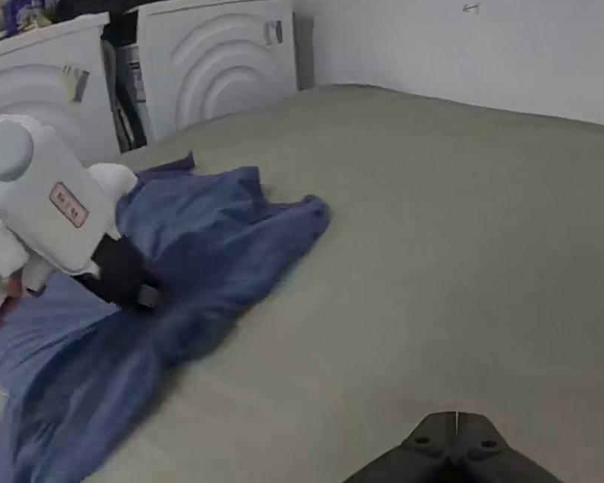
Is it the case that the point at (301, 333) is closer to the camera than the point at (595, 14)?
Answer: yep
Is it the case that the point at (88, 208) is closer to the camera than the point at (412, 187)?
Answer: yep
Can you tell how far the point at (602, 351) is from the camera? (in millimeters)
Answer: Roughly 262 mm from the viewpoint.
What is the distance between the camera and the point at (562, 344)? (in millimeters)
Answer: Estimated at 281 mm.
